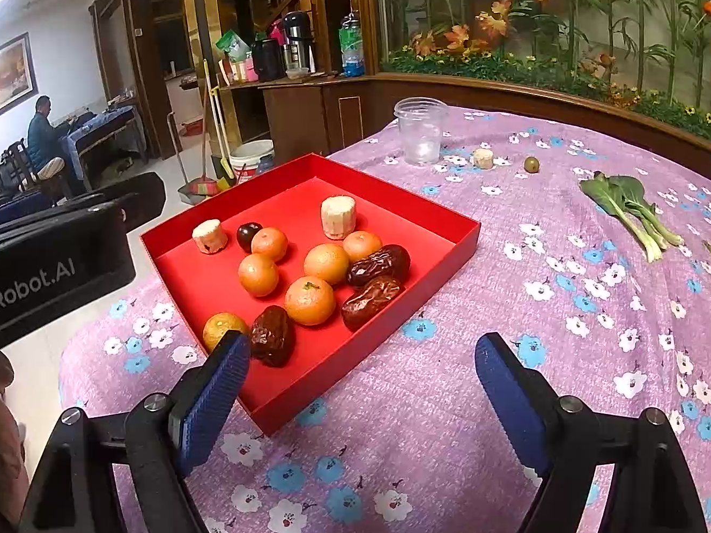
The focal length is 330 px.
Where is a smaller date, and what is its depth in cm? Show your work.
Position in the image: (382, 289)
Edges: (343, 322), (396, 278)
Size in pixels = sqrt((396 - 343)^2 + (322 - 278)^2) = 69 px
Actual size ≈ 4.8 cm
Depth = focal length * actual size / size in pixels = 330 * 4.8 / 69 = 23.0 cm
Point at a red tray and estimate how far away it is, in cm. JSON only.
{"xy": [284, 197], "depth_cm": 38.3}
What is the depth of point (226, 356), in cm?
9.0
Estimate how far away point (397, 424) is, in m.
0.17
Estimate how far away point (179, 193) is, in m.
2.19
